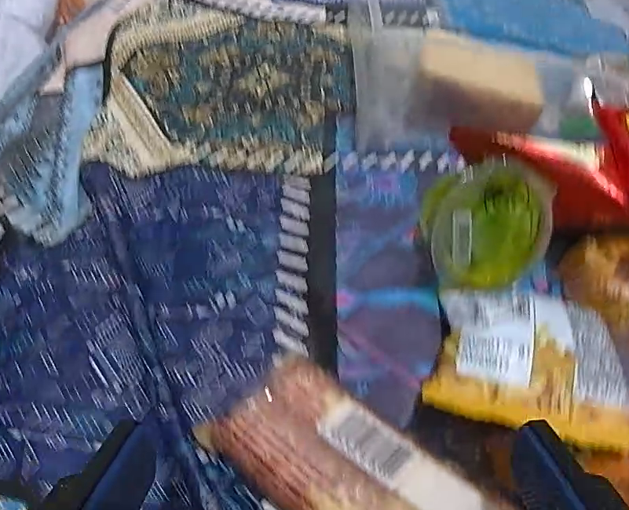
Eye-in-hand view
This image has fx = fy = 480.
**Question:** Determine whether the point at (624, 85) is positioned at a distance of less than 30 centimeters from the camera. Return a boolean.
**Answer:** true

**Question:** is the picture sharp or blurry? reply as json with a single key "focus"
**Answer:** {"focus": "blurry"}

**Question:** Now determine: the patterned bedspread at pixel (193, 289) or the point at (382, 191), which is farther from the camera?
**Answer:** the point at (382, 191)

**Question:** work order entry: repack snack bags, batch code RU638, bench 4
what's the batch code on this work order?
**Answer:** RU638

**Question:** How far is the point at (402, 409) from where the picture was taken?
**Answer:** about 16.0 centimeters

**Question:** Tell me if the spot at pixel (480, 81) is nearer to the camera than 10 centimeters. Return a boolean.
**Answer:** false

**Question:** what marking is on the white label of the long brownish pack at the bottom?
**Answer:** a barcode

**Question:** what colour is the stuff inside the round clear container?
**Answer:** green

